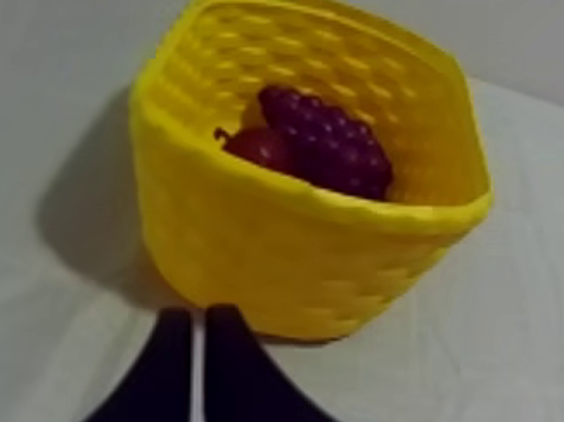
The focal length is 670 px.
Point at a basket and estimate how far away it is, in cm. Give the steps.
Pixel: (289, 249)
Opposite edges: (132, 90), (460, 239)
Apparent size = √((460 - 132)² + (239 - 90)²) = 360 px
Actual size ≈ 17.7 cm
Depth = focal length × actual size / apparent size = 670 × 17.7 / 360 = 32.9 cm
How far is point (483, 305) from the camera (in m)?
0.398
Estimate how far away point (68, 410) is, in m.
0.306
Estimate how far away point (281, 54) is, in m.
0.491
